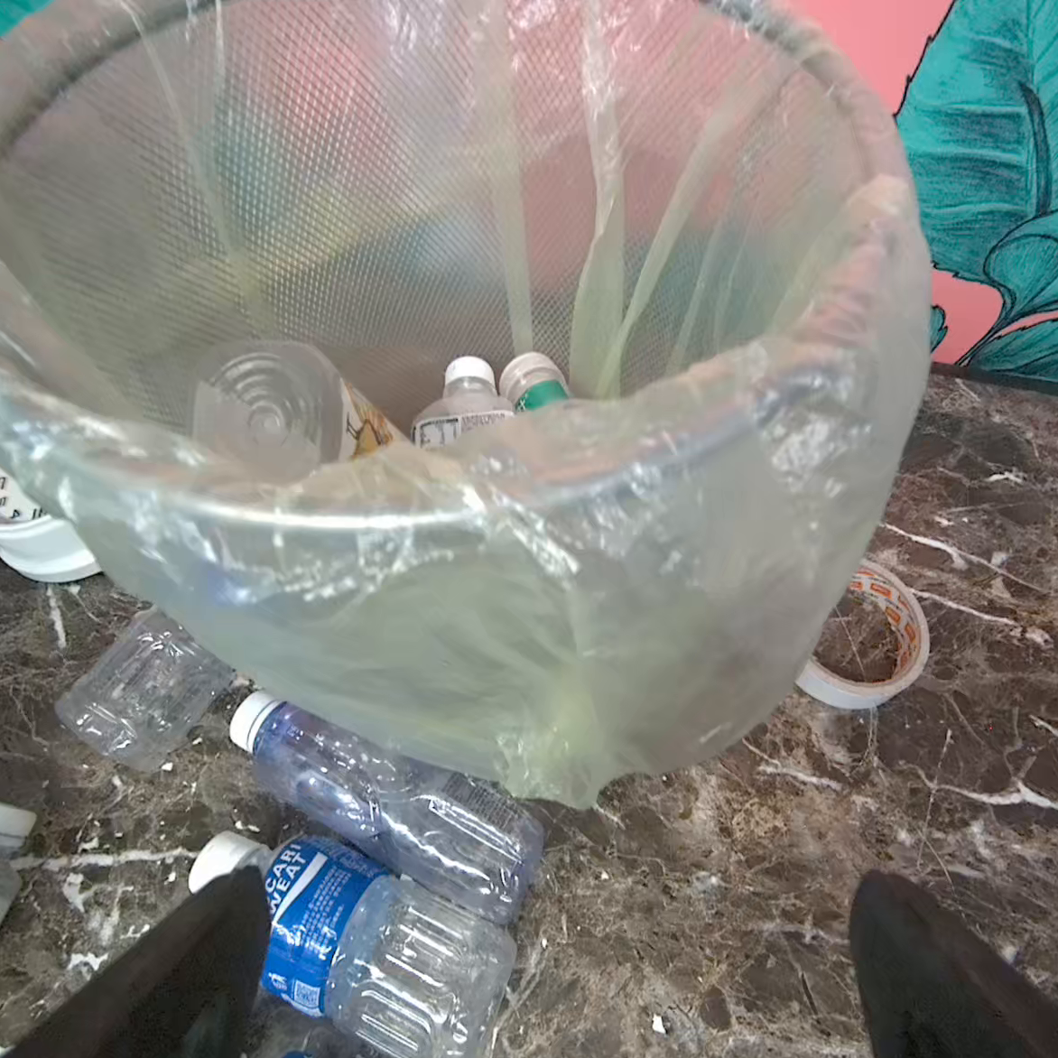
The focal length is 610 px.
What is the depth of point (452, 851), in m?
0.300
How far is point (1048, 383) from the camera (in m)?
0.530
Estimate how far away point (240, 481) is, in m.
0.112
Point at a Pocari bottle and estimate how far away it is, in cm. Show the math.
Location: (384, 960)
Opposite edges: (195, 861), (489, 1019)
Apparent size = sqrt((489 - 195)^2 + (1019 - 861)^2) = 334 px
True size ≈ 16.1 cm
Depth = focal length * true size / apparent size = 610 * 16.1 / 334 = 29.4 cm
